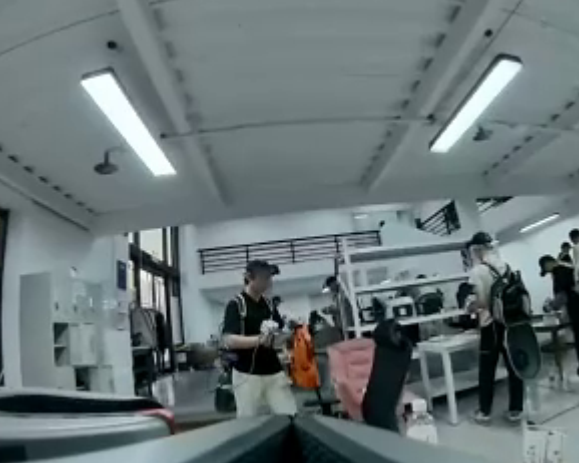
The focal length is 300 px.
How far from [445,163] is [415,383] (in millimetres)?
2813

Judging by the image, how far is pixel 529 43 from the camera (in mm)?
1824

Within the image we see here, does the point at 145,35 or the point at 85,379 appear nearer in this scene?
the point at 145,35

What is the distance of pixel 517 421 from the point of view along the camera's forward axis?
6.200 feet

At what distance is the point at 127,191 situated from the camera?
3521 millimetres

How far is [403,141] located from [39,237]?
405.6cm

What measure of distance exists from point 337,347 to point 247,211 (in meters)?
2.097

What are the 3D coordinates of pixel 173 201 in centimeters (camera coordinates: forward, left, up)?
(398.2, 156.3, 42.3)

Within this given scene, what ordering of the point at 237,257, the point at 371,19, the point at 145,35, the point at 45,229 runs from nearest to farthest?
1. the point at 145,35
2. the point at 371,19
3. the point at 45,229
4. the point at 237,257

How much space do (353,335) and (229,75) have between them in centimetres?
294.5

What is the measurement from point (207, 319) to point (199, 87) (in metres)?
3.725

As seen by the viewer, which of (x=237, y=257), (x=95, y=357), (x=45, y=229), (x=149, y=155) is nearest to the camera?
(x=149, y=155)

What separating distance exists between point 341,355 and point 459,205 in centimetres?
273.0

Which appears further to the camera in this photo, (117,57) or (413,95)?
(413,95)

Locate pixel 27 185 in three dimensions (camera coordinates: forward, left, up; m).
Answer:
(2.650, 2.747, 0.552)

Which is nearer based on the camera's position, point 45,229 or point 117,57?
point 117,57

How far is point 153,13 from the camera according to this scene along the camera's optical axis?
4.995 feet

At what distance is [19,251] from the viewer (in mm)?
2574

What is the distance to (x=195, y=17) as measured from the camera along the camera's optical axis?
163.5cm

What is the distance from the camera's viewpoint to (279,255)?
4.811 m

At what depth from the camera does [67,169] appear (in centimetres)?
283.6

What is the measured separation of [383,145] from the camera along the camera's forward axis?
324.2 cm

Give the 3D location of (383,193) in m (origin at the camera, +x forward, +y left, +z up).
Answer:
(4.034, -1.278, 0.535)
